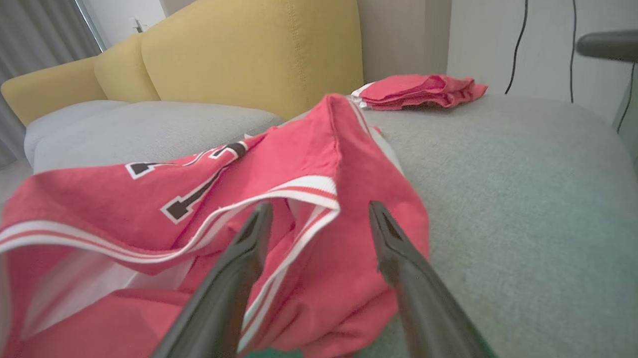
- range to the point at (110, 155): 49.0cm
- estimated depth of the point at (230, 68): 78.0cm
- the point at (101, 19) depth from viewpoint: 213.4cm
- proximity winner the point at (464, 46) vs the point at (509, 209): the point at (509, 209)
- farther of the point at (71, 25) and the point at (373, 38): the point at (71, 25)
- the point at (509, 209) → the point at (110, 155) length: 65.4cm
